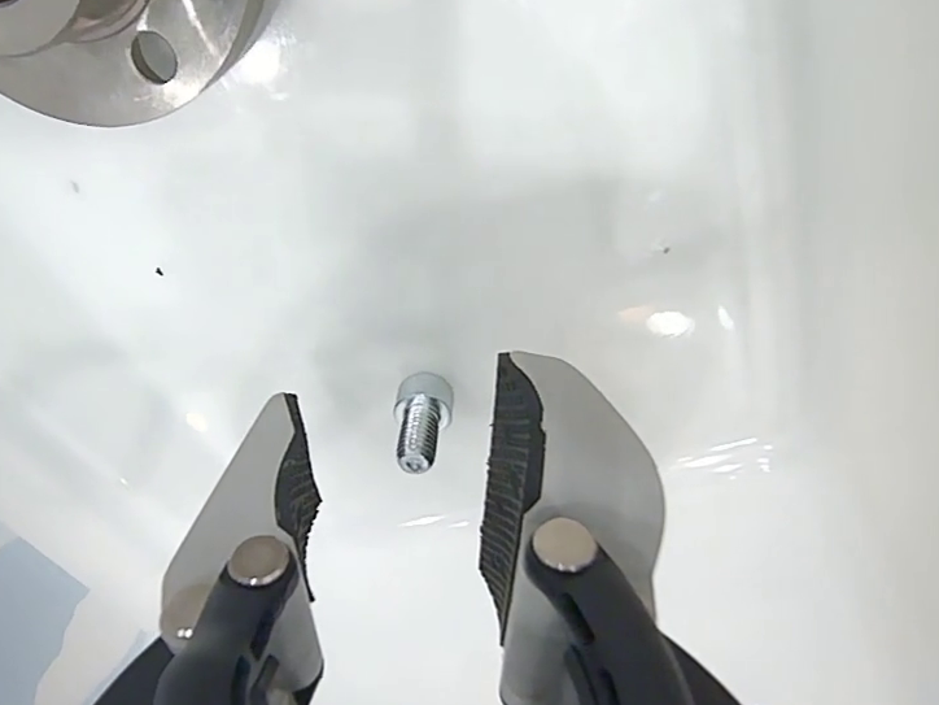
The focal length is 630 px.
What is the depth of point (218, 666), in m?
0.07
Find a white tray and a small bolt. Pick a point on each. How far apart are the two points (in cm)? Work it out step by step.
White tray: pixel (819, 135), depth ≈ 9.4 cm
Small bolt: pixel (420, 423), depth ≈ 13.1 cm
Offset in the image plane ≈ 7.9 cm
Depth offset = 13.1 − 9.4 = 3.7 cm
Straight-line distance = √(offset in the image plane² + depth offset²) = √(7.9² + 3.7²) = 8.7 cm
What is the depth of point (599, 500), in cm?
9.5
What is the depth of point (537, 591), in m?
0.08
